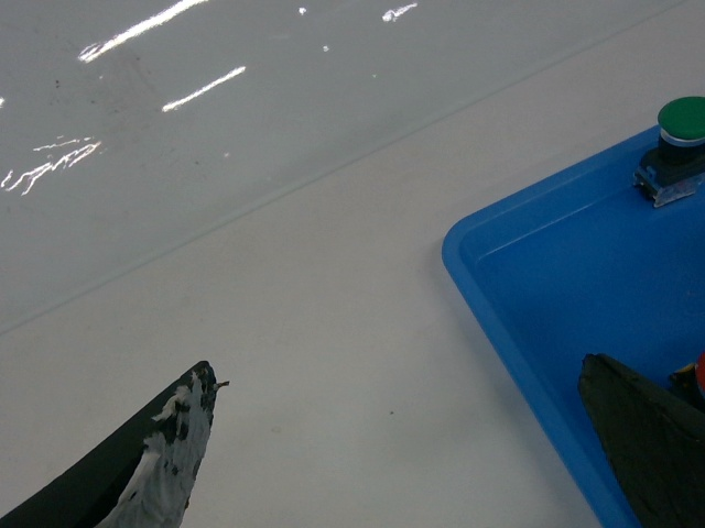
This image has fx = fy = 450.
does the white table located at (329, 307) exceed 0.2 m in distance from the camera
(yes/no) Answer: Yes
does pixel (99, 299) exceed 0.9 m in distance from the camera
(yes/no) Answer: No
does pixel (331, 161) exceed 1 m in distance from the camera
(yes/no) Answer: No
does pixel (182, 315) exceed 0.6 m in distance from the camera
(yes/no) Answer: No
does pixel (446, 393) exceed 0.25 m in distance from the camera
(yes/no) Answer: Yes
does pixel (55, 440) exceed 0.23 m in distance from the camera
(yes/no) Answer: Yes
